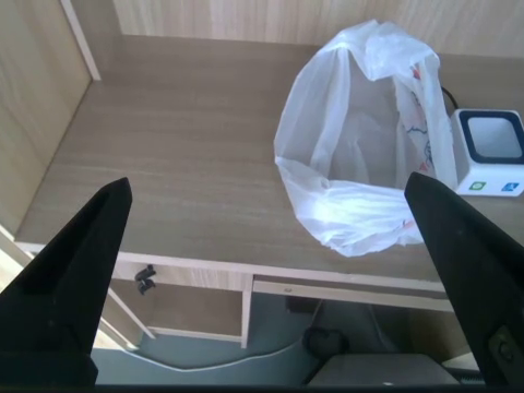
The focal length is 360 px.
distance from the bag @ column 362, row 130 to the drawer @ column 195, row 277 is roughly 34.4 cm
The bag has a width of 22.3 cm.
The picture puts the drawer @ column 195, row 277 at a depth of 54.4 cm.
